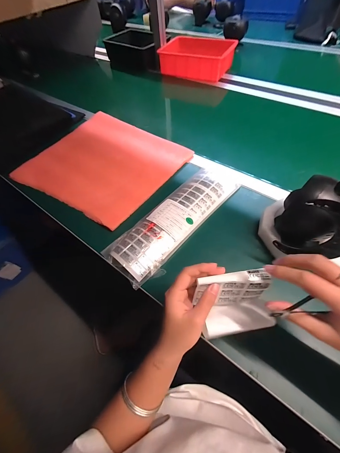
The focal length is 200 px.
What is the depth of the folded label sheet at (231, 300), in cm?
28.5
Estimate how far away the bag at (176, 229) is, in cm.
45.9
